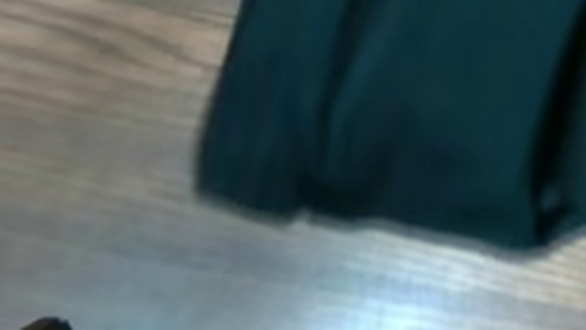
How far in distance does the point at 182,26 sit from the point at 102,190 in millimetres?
58

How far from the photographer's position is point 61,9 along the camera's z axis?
0.712ft

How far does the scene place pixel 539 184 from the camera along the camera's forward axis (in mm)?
227

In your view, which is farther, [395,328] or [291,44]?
[395,328]

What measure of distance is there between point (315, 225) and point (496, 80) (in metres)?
0.08

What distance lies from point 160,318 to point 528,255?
0.13m

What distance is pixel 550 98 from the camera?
0.719 feet

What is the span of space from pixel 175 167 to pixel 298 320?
0.217ft

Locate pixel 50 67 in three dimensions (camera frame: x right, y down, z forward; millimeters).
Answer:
(-73, -30, 222)

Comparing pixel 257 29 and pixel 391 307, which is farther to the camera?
pixel 391 307

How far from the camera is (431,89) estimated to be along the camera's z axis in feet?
0.72

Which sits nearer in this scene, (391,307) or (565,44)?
(565,44)

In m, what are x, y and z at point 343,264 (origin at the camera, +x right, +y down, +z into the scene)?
(0.018, 0.033, 0.237)

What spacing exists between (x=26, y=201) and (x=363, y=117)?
10.9cm

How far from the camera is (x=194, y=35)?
0.22 m

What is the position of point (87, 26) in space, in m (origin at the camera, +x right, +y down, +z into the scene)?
(-0.062, -0.042, 0.218)

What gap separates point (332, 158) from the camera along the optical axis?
0.23 m

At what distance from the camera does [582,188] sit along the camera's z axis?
222mm

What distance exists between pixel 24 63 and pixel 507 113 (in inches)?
5.95

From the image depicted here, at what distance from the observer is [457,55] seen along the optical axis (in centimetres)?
21.7

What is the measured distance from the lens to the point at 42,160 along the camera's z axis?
229mm
